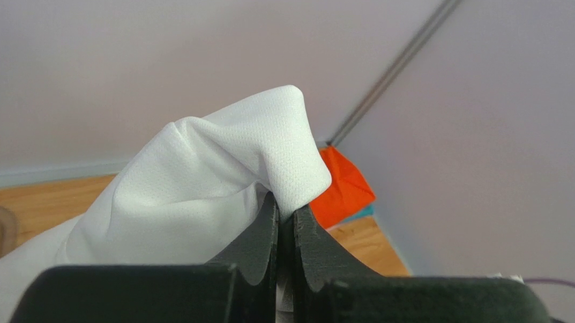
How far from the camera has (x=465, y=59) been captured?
0.79 metres

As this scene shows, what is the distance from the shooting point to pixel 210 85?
2.206 feet

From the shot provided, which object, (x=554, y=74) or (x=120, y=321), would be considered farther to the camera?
(x=554, y=74)

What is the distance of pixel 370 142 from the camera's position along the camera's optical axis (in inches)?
40.80

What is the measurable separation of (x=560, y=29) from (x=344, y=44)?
0.41m

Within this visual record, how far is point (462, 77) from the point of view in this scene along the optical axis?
0.80 meters

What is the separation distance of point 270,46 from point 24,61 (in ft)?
1.28

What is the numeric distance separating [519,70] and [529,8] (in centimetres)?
12.0

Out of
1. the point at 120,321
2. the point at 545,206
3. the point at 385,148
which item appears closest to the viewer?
the point at 120,321

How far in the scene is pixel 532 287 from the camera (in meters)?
0.74

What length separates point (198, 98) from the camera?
68.7cm

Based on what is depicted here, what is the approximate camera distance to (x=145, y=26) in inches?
19.89

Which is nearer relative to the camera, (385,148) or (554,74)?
(554,74)

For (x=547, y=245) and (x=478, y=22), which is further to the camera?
(x=478, y=22)

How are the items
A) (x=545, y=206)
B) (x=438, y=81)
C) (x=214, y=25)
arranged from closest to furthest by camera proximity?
(x=214, y=25), (x=545, y=206), (x=438, y=81)

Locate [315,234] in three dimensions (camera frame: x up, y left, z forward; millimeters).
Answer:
(-20, -8, 96)

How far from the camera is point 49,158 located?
62.6 centimetres

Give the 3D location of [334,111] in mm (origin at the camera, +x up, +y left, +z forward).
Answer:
(145, -136, 1007)

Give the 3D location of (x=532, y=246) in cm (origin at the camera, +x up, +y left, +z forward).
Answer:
(-17.9, -51.6, 72.7)

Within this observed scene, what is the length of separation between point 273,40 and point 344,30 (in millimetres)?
173

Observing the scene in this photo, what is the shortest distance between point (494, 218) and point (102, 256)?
83.9 cm

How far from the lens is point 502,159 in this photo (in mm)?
751

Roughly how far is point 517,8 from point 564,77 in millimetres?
168
